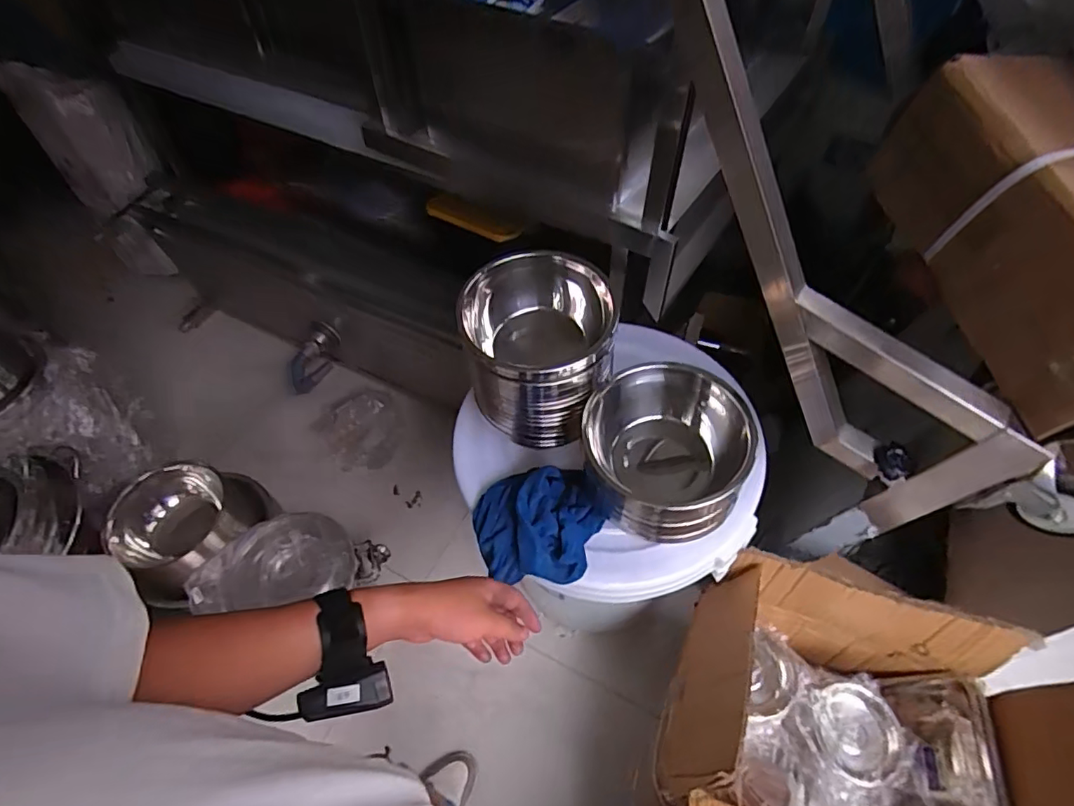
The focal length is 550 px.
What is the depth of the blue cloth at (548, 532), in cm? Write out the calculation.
Edge pixels: (471, 517), (607, 517)
True size: about 21.8 cm
Size in the image = 607 - 471 = 136 px
Distance from the camera = focal length * true size / size in the image = 550 * 21.8 / 136 = 88.2 cm
